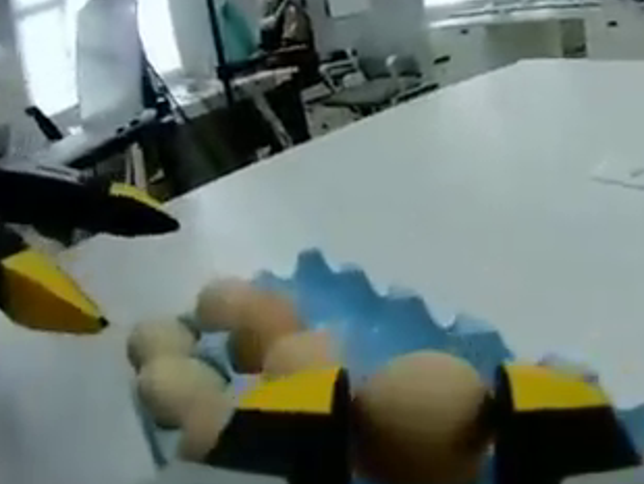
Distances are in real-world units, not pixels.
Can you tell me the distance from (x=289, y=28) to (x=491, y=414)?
8.794 feet

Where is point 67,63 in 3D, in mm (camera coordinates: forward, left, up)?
(3547, 2635, 1562)

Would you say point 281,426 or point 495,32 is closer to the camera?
point 281,426

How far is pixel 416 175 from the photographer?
1.480 feet

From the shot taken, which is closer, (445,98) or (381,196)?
(381,196)

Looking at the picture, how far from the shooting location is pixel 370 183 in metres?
0.461

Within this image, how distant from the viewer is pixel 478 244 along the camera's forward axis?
303 millimetres

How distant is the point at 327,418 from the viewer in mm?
87

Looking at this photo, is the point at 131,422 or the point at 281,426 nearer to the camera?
the point at 281,426

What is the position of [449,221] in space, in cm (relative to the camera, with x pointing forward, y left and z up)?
(34.5, -10.4, 1.6)

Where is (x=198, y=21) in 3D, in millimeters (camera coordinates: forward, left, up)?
(4082, 1419, 2218)

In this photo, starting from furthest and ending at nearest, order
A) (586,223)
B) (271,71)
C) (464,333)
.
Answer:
(271,71) > (586,223) > (464,333)

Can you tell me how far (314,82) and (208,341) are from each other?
2554 mm

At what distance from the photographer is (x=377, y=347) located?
8.29 inches

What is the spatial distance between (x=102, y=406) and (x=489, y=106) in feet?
2.100

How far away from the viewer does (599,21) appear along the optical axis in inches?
74.57

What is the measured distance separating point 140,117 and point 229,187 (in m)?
0.186

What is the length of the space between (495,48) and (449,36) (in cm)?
43.9

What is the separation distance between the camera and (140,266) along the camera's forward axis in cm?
42.1

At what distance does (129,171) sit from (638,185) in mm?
1988

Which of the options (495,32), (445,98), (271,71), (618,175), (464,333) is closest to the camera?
(464,333)

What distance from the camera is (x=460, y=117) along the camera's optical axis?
0.606 m

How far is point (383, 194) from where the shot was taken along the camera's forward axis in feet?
1.414
